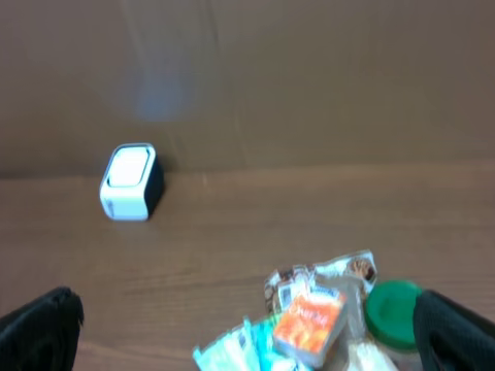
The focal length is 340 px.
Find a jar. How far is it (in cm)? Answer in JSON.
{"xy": [393, 295], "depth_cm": 33.0}
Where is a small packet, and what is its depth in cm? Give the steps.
Pixel: (312, 321)
Endpoints: (288, 309), (336, 336)
Size in the image = √((336 − 288)² + (336 − 309)²) = 55 px
Physical size ≈ 5.2 cm
Depth = focal length × physical size / size in the image = 340 × 5.2 / 55 = 32.1 cm
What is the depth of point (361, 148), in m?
0.624
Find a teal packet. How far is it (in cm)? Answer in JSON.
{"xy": [262, 330], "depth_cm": 35.2}
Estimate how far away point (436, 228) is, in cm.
48.8
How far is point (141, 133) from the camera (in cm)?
68.2
